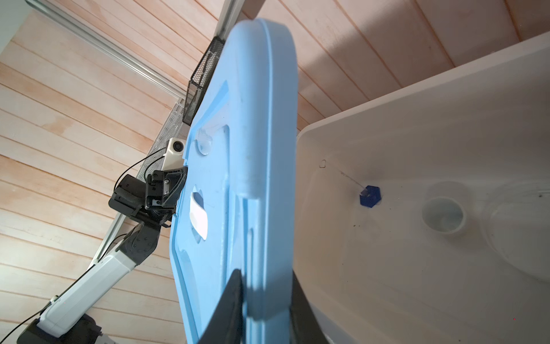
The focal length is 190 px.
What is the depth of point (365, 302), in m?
0.304
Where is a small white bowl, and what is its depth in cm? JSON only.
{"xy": [443, 215], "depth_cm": 24.8}
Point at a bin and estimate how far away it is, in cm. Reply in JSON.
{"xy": [387, 119], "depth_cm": 23.1}
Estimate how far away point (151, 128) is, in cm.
76.5
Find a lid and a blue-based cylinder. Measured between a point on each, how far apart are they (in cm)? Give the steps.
Lid: pixel (247, 149), depth ≈ 7.3 cm
Blue-based cylinder: pixel (369, 196), depth ≈ 36.6 cm
Gap across the image ≈ 22.0 cm
Depth gap = 36.6 - 7.3 = 29.3 cm
Straight-line distance = sqrt(gap across the image^2 + depth gap^2) = sqrt(22.0^2 + 29.3^2) = 36.6 cm
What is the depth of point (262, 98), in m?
0.069
